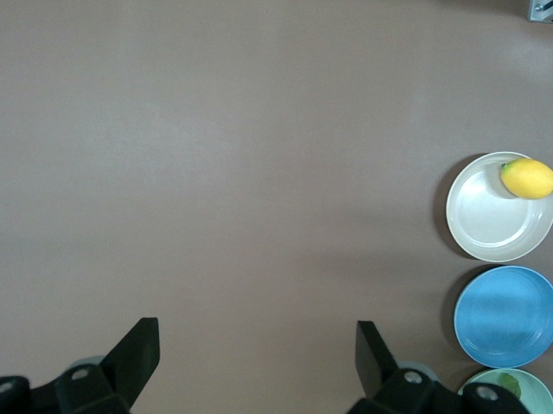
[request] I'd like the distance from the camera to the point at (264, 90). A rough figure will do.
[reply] ~58 centimeters
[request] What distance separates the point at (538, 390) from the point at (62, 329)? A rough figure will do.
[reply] ~90 centimeters
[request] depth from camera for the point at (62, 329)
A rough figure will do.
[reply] ~62 centimeters
